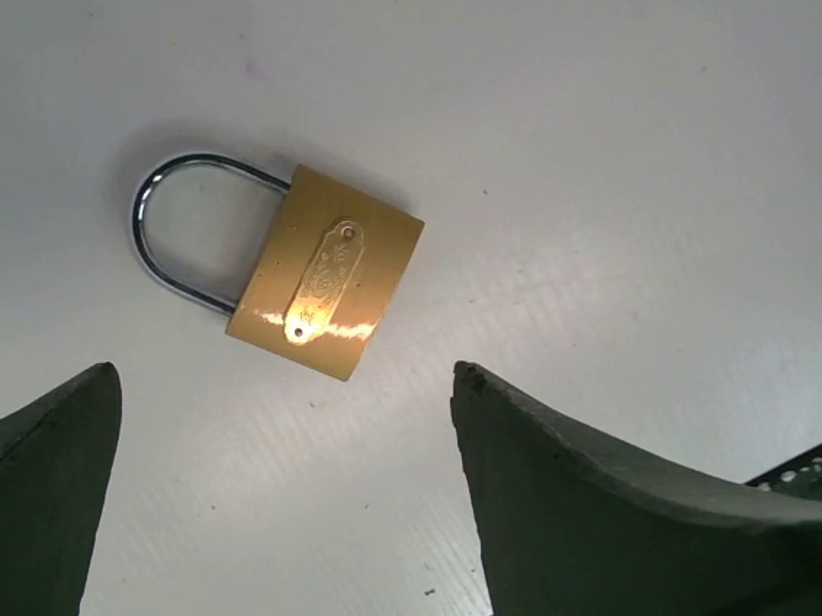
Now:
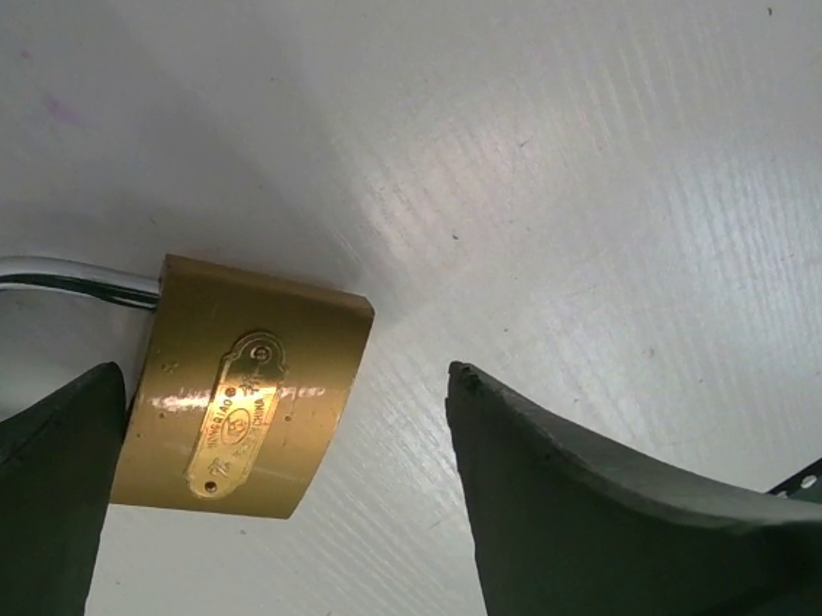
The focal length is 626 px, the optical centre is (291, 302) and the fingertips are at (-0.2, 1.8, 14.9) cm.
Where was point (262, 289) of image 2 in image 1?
[354, 190]
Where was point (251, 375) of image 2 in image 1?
[340, 247]
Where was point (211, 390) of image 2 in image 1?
[313, 251]
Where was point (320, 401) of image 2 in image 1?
[381, 277]
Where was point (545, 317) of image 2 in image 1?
[549, 267]
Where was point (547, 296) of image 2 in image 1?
[552, 249]
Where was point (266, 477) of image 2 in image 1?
[336, 334]
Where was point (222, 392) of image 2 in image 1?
[319, 255]
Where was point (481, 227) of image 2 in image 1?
[505, 188]
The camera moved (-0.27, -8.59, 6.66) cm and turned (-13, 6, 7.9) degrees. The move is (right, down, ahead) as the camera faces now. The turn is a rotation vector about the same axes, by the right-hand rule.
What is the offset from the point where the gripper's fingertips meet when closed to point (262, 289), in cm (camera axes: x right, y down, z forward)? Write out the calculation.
Match in image 1: (354, 190)
Lens distortion: small
Without the rotation = (354, 190) rotated by (13, -6, -7.9) degrees = (263, 32)
Parallax in y = 32 - 289 = -257 px
Pixels from centre = 32 - 302 = -270 px
Depth = (focal length * move down - pixels from centre * move ahead) / parallax = (626 * (-8.59) - (-270) * 6.66) / (-257) = (-5377.34 - (-1798.2)) / (-257) = -3579.14 / (-257) = 13.9 cm
Right of the camera = (x - centre x) * depth / focal length = (262 - 291) * 13.9 / 626 = -0.6 cm
Down from the camera = (y - centre y) * depth / focal length = (289 - 302) * 13.9 / 626 = -0.3 cm
From the fingertips = (right, down, depth) - fingertips = (-0.6, -0.3, 13.9) - (-0.2, 1.8, 14.9) = (-0.4, -2.1, -1.0) cm
Between the fingers? no
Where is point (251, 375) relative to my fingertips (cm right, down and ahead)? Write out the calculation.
Match in image 1: (340, 247)
Lens distortion: small
Without the rotation = (340, 247) rotated by (13, -6, -7.9) degrees = (257, 97)
Parallax in y = 97 - 375 = -278 px
Pixels from centre = 97 - 302 = -205 px
Depth = (focal length * move down - pixels from centre * move ahead) / parallax = (626 * (-8.59) - (-205) * 6.66) / (-278) = (-5377.34 - (-1365.3)) / (-278) = -4012.04 / (-278) = 14.4 cm
Right of the camera = (x - centre x) * depth / focal length = (251 - 291) * 14.4 / 626 = -0.9 cm
Down from the camera = (y - centre y) * depth / focal length = (375 - 302) * 14.4 / 626 = 1.7 cm
From the fingertips = (right, down, depth) - fingertips = (-0.9, 1.7, 14.4) - (-0.2, 1.8, 14.9) = (-0.7, -0.1, -0.5) cm
Between the fingers? yes
